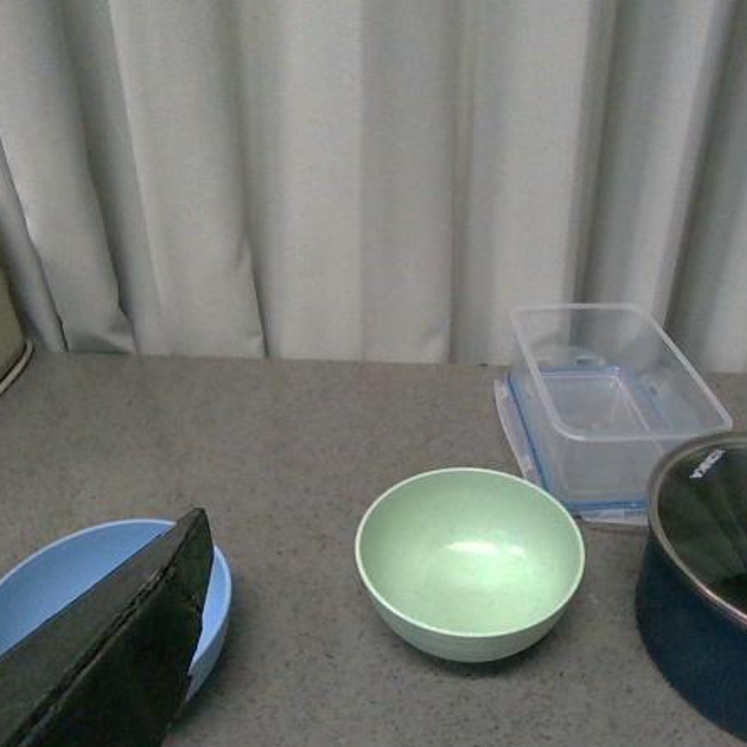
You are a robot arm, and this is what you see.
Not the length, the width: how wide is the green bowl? Roughly 13.5 centimeters.
